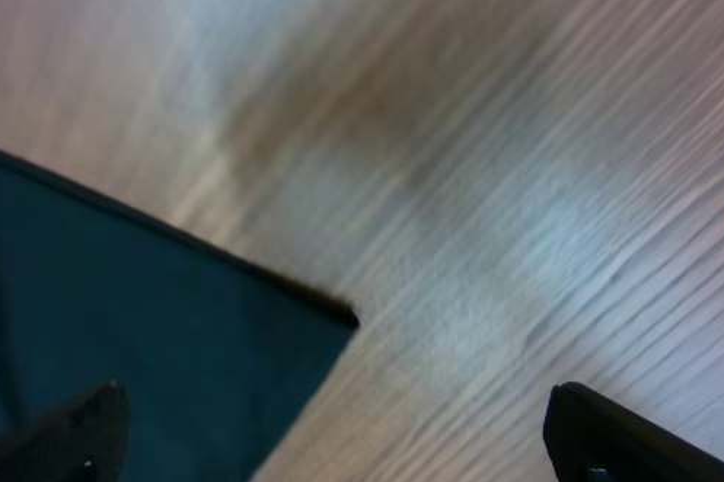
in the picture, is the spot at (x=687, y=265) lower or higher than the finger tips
higher
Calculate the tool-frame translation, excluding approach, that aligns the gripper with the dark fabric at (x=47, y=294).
0.132 m to the left, then 0.042 m down
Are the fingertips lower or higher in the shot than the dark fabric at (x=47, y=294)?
lower
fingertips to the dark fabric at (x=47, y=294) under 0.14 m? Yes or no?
no
